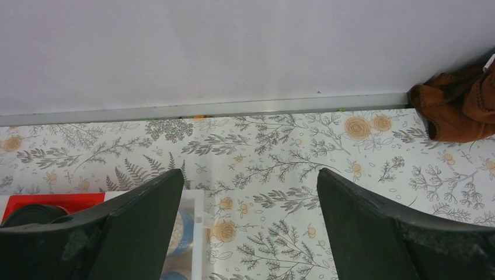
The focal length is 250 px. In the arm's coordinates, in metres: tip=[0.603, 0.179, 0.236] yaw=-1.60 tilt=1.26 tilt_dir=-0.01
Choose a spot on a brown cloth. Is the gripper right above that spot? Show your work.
Brown cloth: pixel (452, 100)
Where the gripper would land: (259, 215)
Offset right in the image ≈ 0.298 m
Offset up in the image ≈ 0.163 m
Image right, in the arm's axes = (cos(yaw), sin(yaw)) = (cos(-1.60), sin(-1.60)) = (-0.029, -1.000)
Image up, in the arm's axes = (-sin(yaw), cos(yaw)) = (1.000, -0.029)
Move = offset right * image right + offset up * image up = 0.298 * (-0.029, -1.000) + 0.163 * (1.000, -0.029) = (0.154, -0.303) m
Goal = tip + move = (0.603, 0.179) + (0.154, -0.303) = (0.757, -0.124) m
Distance to move = sqrt(0.154^2 + (-0.303)^2) = 0.340 m
Lined up (within 0.02 m)? 0.340 >= 0.02, so no
